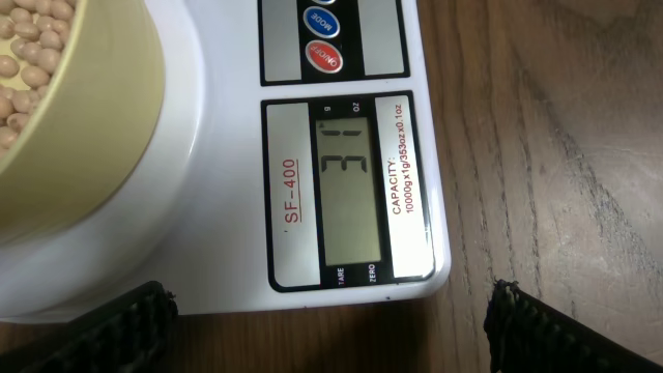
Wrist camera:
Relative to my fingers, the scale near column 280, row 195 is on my left.
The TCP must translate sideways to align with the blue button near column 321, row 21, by 0.004 meters to the left.
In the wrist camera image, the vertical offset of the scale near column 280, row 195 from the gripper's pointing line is 0.018 meters up.
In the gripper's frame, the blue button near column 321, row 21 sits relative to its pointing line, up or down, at 0.073 meters up.
